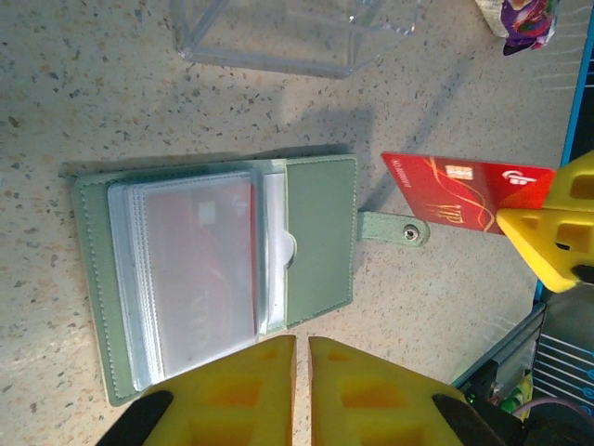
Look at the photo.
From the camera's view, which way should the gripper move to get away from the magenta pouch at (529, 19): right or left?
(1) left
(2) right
(1) left
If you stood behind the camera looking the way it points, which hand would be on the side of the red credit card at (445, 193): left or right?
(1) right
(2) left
(1) right
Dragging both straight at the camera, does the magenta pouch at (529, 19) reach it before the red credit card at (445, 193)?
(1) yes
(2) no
(2) no
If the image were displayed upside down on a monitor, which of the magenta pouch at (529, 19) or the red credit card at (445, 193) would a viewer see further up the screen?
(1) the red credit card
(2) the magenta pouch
(1) the red credit card
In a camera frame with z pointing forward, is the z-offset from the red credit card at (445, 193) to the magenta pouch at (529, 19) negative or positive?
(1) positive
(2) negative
(1) positive
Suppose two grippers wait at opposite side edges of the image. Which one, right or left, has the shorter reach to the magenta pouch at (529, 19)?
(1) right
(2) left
(1) right
